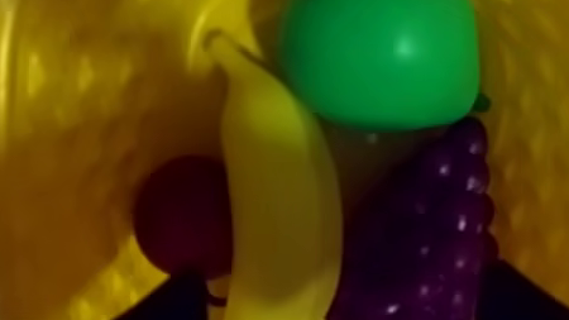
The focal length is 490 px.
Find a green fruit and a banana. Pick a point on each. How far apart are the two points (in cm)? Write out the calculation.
Green fruit: at (381, 57), depth ~ 15.1 cm
Banana: at (281, 170), depth ~ 17.2 cm
Gap in the image plane ~ 4.9 cm
Depth gap = 17.2 - 15.1 = 2.1 cm
Total distance = sqrt(gap in the image plane**2 + depth gap**2) = sqrt(4.9**2 + 2.1**2) = 5.3 cm
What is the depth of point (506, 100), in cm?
18.2
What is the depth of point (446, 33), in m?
0.153
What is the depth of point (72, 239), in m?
0.159
